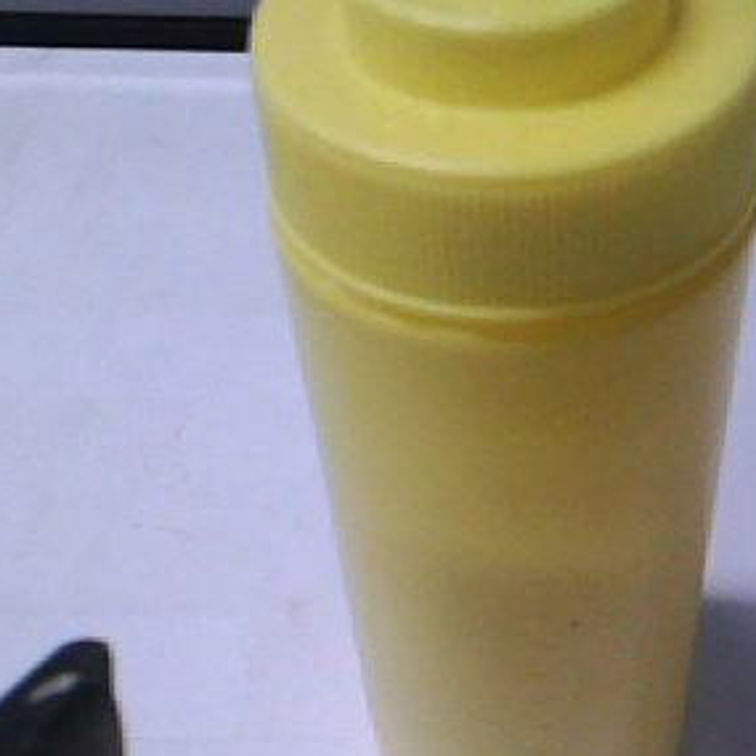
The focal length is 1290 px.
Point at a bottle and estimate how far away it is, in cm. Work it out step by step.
Position in the image: (515, 380)
Edge pixels: (295, 315), (741, 315)
Span in pixels = 741 - 295 = 446 px
Actual span ≈ 5.3 cm
Depth = focal length × actual span / span in pixels = 1290 × 5.3 / 446 = 15.3 cm
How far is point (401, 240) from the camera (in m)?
0.130
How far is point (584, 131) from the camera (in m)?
0.127
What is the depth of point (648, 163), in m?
0.127
